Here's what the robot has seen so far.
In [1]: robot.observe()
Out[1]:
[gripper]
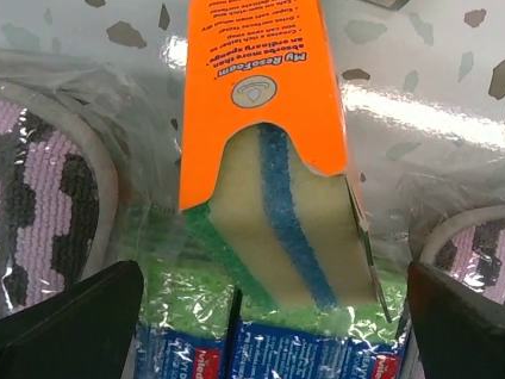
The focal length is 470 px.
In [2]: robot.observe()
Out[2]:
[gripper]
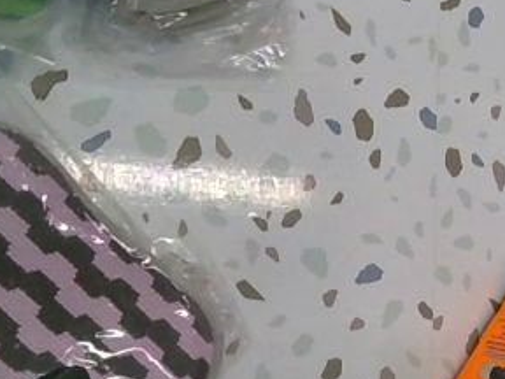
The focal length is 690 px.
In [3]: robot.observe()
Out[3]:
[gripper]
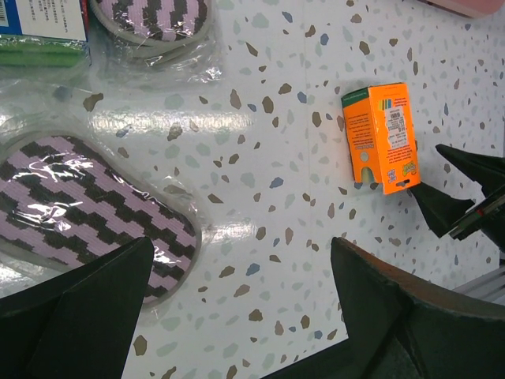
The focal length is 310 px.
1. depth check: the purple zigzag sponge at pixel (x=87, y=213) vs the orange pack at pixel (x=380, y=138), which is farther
the orange pack
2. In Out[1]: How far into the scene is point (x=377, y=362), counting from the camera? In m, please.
0.203 meters
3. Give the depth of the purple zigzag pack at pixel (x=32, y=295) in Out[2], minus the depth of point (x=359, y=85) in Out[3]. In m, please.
-0.143 meters
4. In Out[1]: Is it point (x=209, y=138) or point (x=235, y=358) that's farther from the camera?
point (x=235, y=358)
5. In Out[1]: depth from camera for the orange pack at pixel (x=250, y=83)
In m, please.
0.135 meters
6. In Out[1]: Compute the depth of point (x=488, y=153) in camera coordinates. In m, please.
0.234 meters
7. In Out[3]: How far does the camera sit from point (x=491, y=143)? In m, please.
0.599 meters
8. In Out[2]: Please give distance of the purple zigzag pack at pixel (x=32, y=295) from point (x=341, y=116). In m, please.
0.207 meters
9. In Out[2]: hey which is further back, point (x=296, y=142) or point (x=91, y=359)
point (x=296, y=142)
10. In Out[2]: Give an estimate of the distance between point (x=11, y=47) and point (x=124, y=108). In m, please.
0.056 meters
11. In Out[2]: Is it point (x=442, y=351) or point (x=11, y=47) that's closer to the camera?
point (x=11, y=47)
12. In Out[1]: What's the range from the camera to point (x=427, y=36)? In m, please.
0.227 meters
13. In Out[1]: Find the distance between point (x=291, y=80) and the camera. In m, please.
0.132 meters
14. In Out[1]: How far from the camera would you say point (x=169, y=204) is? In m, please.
0.228 meters
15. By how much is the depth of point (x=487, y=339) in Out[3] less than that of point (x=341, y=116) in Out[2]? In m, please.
0.352 meters
